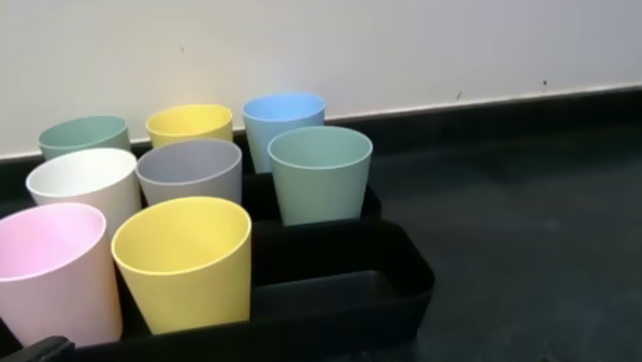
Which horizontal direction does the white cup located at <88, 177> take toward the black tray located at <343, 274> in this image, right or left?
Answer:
right
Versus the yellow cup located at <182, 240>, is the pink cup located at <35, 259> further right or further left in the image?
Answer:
left
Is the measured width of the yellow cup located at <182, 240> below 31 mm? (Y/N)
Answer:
N
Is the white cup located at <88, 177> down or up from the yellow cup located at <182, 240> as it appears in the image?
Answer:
up
